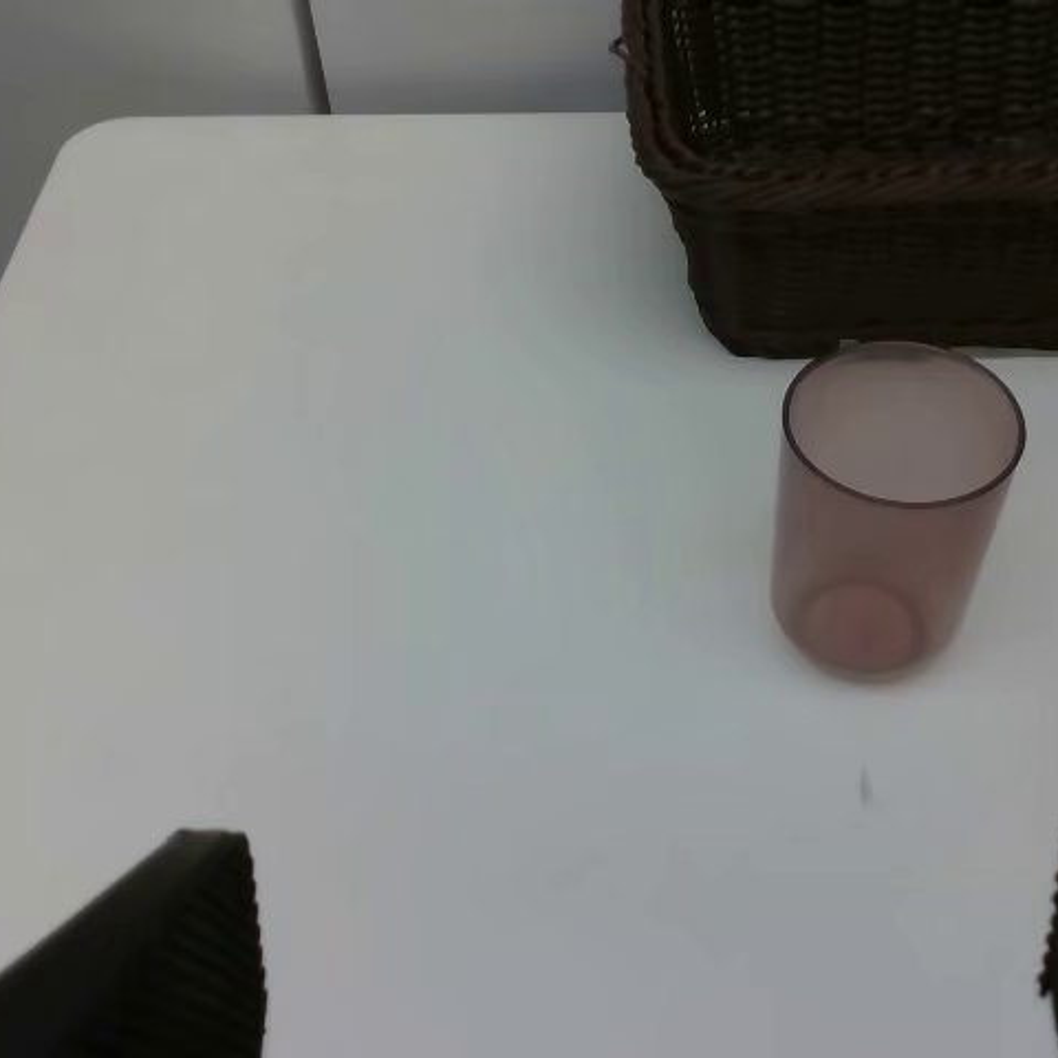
physical length of the cup - 10.6 centimeters
the cup width (real) - 6.6 centimeters
